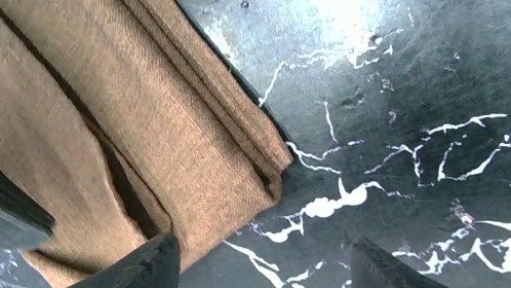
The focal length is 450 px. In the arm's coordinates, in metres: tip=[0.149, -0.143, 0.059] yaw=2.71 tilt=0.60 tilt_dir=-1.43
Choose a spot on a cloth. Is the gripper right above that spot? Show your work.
Cloth: pixel (34, 30)
Where the gripper would land: (303, 191)
Error right in the picture ≈ -0.131 m
Error up in the picture ≈ 0.064 m
Picture right, in the arm's axes = (cos(yaw), sin(yaw)) = (cos(2.71), sin(2.71)) = (-0.908, 0.418)
Picture up, in the arm's axes = (-sin(yaw), cos(yaw)) = (-0.418, -0.908)
Move = error right × picture right + error up × picture up = -0.131 × (-0.908, 0.418) + 0.064 × (-0.418, -0.908) = (0.092, -0.113) m
Target = tip + move = (0.149, -0.143) + (0.092, -0.113) = (0.241, -0.256) m
Distance to move = √(0.092² + (-0.113)²) = 0.146 m
Lined up (within 0.02 m)? 0.146 ≥ 0.02, so no
